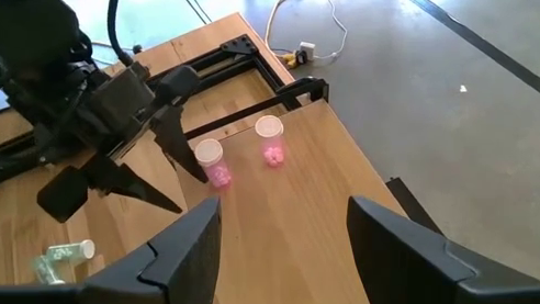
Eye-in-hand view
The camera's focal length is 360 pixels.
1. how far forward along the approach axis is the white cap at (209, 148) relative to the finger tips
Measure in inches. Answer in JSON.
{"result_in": 9.0}
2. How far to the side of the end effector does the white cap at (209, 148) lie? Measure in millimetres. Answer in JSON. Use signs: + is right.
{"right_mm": -56}
